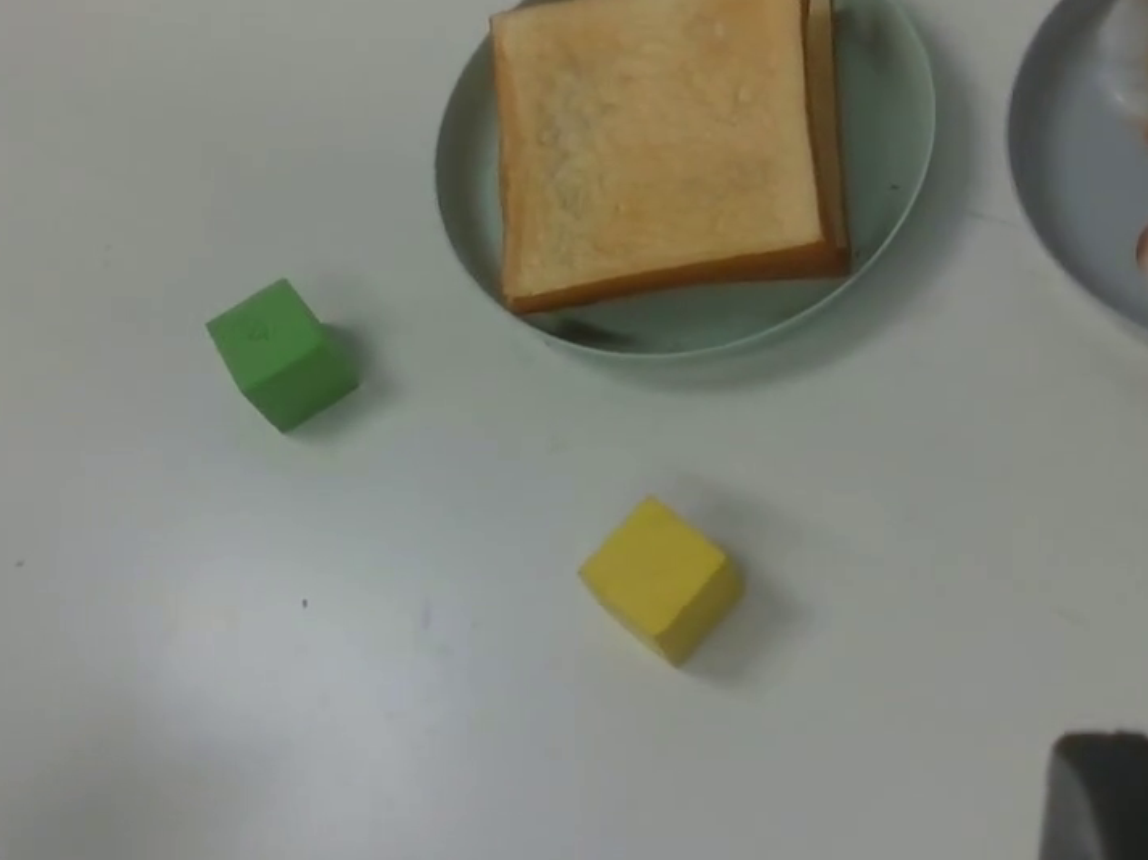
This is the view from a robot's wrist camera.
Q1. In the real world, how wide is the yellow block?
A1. 1.8 inches

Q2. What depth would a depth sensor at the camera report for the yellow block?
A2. 18.0 inches

